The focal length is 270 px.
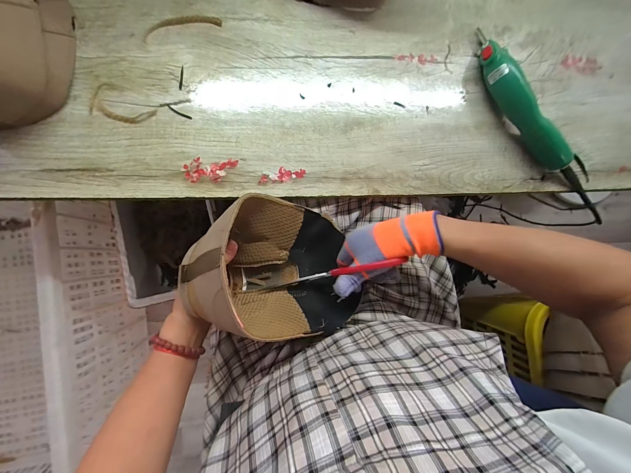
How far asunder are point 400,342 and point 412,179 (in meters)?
0.251

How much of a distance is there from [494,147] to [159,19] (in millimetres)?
539

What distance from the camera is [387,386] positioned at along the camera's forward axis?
0.663 ft

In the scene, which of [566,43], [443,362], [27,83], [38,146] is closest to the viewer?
[443,362]

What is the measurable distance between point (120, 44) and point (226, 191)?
25.4 cm

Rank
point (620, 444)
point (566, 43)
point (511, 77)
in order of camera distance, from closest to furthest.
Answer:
point (620, 444), point (511, 77), point (566, 43)

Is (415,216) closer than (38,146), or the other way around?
(415,216)

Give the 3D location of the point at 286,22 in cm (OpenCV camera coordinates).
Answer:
(-4.4, -32.5, 41.2)

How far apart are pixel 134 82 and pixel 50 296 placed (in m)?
0.379

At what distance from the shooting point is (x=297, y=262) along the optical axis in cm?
37.8

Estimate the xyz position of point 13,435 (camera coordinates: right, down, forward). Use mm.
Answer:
(-907, 598, 813)

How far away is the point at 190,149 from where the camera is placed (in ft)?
1.235

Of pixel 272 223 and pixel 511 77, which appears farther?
pixel 511 77

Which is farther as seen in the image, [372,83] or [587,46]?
[587,46]

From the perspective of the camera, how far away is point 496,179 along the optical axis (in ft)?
1.407

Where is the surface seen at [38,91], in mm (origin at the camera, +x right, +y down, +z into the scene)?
(-332, -174, 324)

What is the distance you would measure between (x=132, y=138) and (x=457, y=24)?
536 millimetres

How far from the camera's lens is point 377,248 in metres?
0.319

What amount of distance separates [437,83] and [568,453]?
18.29 inches

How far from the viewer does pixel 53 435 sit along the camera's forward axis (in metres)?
0.443

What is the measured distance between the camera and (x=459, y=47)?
1.461ft

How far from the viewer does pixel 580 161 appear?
0.447 metres

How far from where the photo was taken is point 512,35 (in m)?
0.460
